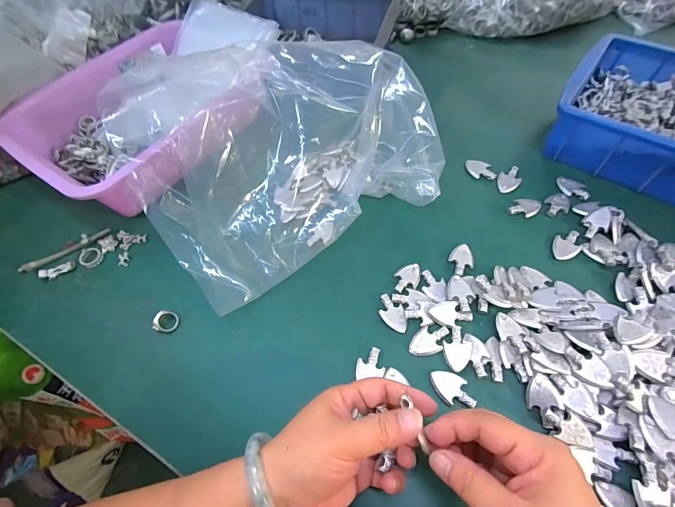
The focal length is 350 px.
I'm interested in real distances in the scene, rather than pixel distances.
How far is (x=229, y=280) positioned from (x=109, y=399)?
0.488 feet

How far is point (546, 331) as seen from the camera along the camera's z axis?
319mm

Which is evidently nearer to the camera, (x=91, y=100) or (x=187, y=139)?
(x=187, y=139)

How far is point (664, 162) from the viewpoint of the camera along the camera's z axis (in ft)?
1.22

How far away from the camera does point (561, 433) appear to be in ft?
0.90

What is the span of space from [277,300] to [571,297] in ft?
0.92

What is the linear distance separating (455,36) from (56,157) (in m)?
0.63

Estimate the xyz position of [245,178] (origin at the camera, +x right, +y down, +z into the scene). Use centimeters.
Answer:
(-10.8, -8.8, 41.2)

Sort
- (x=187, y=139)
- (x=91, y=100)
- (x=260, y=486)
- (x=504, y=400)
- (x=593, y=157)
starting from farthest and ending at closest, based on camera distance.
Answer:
(x=91, y=100), (x=593, y=157), (x=187, y=139), (x=504, y=400), (x=260, y=486)

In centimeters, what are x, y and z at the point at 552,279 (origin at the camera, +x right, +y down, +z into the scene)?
(21.5, 2.7, 35.6)

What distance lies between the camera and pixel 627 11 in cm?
58.9

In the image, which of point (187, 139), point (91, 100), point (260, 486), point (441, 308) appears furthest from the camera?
point (91, 100)

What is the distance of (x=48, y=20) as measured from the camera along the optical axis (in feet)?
1.59

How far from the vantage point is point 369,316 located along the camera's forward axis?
1.118ft

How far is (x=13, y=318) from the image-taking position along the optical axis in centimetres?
35.4

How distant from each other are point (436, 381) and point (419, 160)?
9.67 inches

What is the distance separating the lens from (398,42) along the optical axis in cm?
60.6

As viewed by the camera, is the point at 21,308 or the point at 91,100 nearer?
the point at 21,308

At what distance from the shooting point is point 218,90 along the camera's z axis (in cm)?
38.6

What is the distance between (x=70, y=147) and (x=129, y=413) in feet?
1.16

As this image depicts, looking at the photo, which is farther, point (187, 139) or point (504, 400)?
point (187, 139)

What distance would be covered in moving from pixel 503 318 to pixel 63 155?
1.830ft

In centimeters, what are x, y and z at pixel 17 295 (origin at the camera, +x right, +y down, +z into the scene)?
(-34.7, 4.5, 36.8)
